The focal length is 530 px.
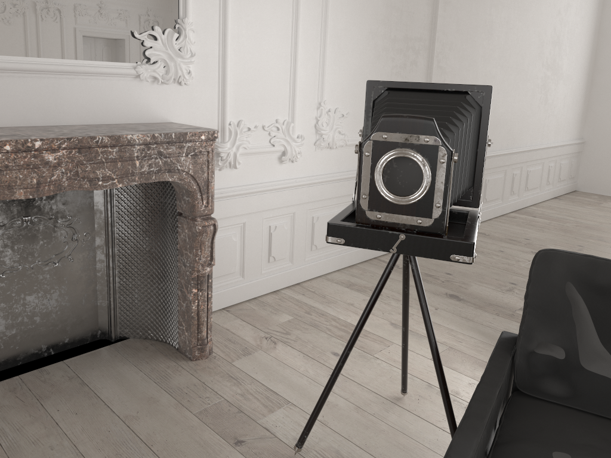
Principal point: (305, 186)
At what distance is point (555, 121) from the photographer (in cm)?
721

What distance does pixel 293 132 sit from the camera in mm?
3666

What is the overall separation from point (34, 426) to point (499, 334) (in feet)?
8.55

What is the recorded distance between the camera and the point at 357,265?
14.6ft

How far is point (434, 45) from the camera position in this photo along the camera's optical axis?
4.72m

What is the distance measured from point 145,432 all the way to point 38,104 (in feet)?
5.15

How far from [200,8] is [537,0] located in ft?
15.4

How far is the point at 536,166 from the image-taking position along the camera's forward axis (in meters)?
6.99

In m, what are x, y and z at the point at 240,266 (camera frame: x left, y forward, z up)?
(0.44, 3.56, -0.54)

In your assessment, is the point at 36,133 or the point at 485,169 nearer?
the point at 36,133

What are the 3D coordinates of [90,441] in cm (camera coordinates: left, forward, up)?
(89, 219, -106)

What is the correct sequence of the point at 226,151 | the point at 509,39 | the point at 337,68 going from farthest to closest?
the point at 509,39 > the point at 337,68 > the point at 226,151

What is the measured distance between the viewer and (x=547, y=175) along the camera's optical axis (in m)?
7.33

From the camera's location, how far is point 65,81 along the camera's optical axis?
2.55 meters

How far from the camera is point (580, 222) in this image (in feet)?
20.6

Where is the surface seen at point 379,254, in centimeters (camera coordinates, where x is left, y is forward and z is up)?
(-65, 467, -60)

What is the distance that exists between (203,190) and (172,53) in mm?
829

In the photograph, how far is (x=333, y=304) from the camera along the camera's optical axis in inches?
144

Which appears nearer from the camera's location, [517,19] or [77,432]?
[77,432]

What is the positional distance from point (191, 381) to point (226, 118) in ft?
4.97

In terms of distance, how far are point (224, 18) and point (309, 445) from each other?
2320 mm

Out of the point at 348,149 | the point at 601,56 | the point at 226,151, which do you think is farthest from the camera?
the point at 601,56

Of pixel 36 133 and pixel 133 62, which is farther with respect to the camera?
pixel 133 62
